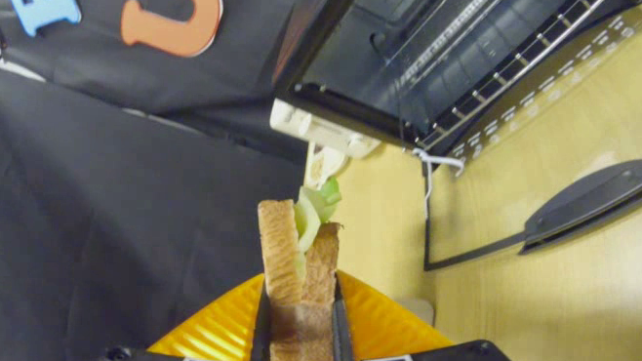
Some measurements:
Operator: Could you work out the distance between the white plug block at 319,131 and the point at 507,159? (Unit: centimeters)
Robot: 24.7 cm
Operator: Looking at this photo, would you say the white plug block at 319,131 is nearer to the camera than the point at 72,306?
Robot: Yes
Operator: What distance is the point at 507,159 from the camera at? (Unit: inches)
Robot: 9.4 in
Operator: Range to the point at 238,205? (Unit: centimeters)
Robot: 88.2 cm
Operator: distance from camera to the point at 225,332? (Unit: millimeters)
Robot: 90 mm
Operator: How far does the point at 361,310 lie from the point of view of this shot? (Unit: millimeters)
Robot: 110 mm
